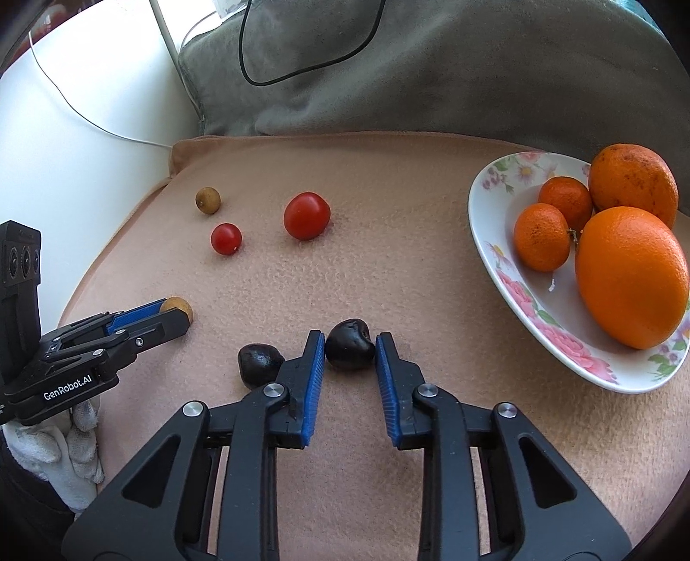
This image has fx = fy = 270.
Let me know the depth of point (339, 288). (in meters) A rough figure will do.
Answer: 0.15
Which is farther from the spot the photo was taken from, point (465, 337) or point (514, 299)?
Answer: point (465, 337)
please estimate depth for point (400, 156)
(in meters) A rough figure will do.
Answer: 0.22
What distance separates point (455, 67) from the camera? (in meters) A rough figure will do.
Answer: 0.15
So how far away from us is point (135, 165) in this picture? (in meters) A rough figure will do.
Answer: 0.28
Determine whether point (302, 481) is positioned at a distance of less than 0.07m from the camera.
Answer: no
